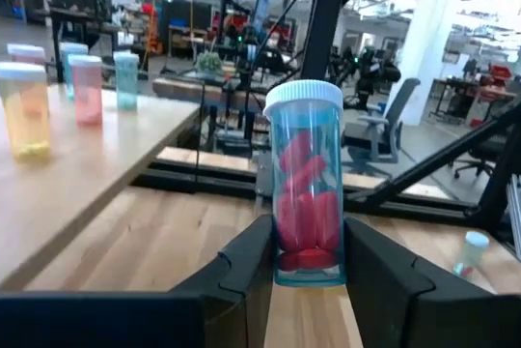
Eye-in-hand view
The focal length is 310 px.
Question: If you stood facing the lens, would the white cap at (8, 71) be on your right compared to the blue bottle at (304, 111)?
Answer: yes

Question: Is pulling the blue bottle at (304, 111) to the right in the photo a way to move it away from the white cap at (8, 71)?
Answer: yes

